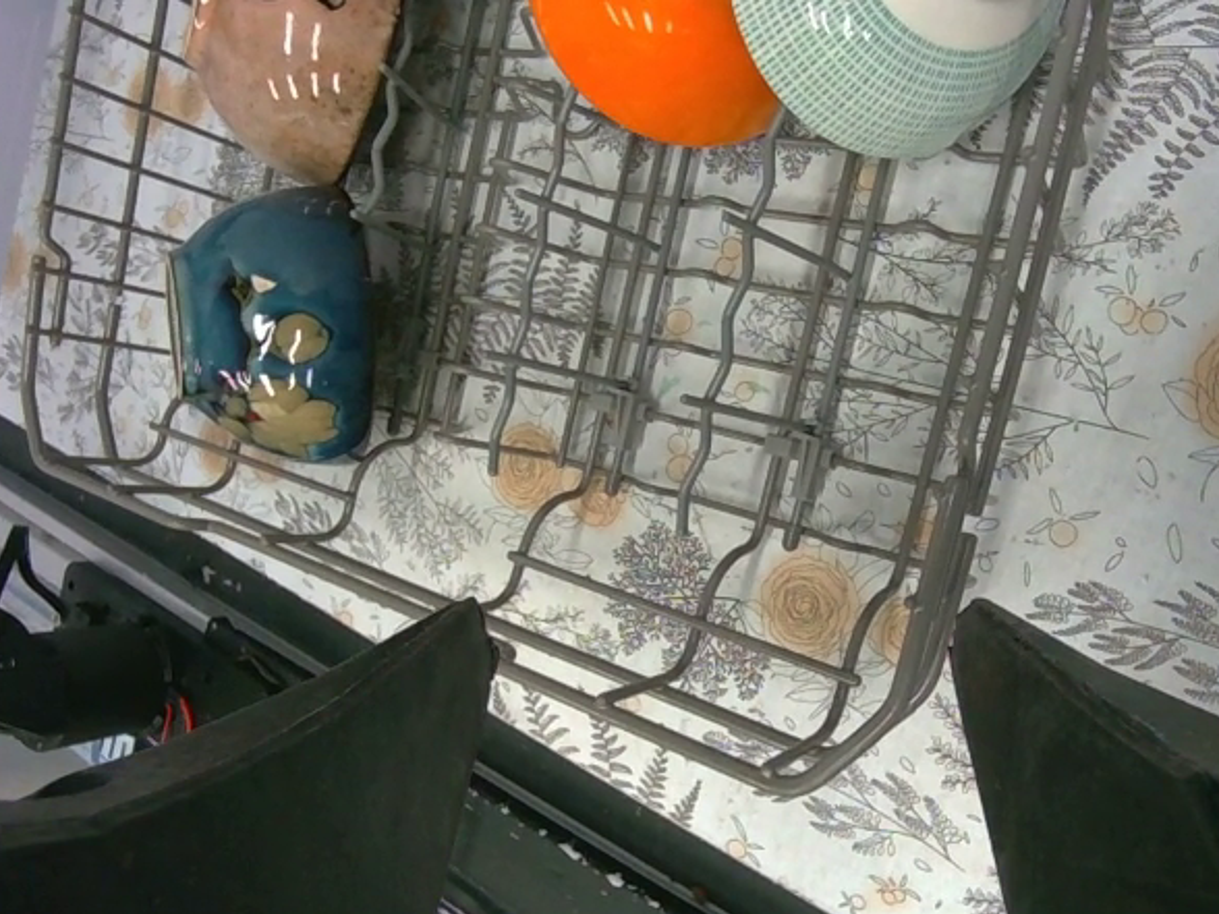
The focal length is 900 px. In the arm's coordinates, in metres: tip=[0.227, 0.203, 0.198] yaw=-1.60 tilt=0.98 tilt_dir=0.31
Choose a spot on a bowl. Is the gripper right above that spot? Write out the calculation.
Bowl: pixel (888, 71)
Spot straight below the gripper: (965, 569)
Offset right in the image ≈ -0.003 m
Offset up in the image ≈ 0.147 m
Image right, in the arm's axes = (cos(yaw), sin(yaw)) = (cos(-1.60), sin(-1.60)) = (-0.029, -1.000)
Image up, in the arm's axes = (-sin(yaw), cos(yaw)) = (1.000, -0.029)
Move = offset right × image right + offset up × image up = -0.003 × (-0.029, -1.000) + 0.147 × (1.000, -0.029) = (0.147, -0.001) m
Goal = tip + move = (0.227, 0.203) + (0.147, -0.001) = (0.374, 0.202) m
Length of the move = √(0.147² + (-0.001)²) = 0.147 m
Lined up (within 0.02 m)? 0.147 ≥ 0.02, so no
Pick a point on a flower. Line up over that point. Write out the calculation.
Flower: pixel (809, 602)
Spot straight below the gripper: (965, 569)
Offset right in the image ≈ -0.061 m
Offset up in the image ≈ -0.013 m
Image right, in the arm's axes = (cos(yaw), sin(yaw)) = (cos(-1.60), sin(-1.60)) = (-0.029, -1.000)
Image up, in the arm's axes = (-sin(yaw), cos(yaw)) = (1.000, -0.029)
Move = offset right × image right + offset up × image up = -0.061 × (-0.029, -1.000) + (-0.013) × (1.000, -0.029) = (-0.011, 0.061) m
Goal = tip + move = (0.227, 0.203) + (-0.011, 0.061) = (0.216, 0.264) m
Length of the move = √((-0.011)² + 0.061²) = 0.062 m
Lined up before the move (within 0.02 m)? 0.062 ≥ 0.02, so no
